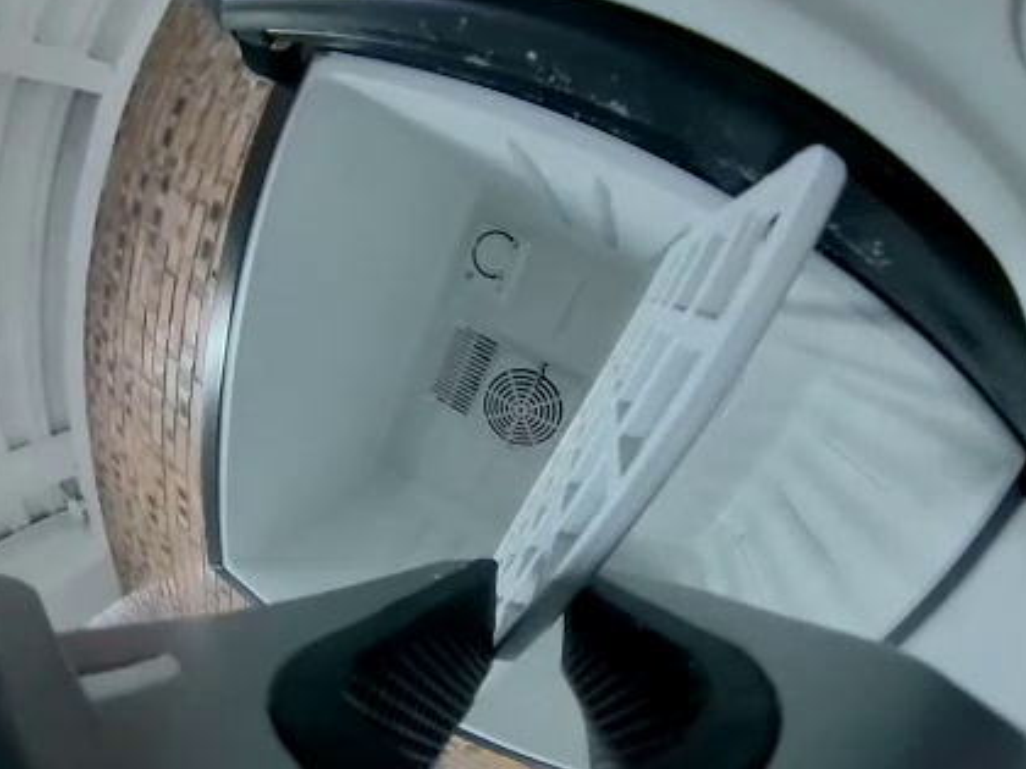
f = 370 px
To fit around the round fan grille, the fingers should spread 8 cm.
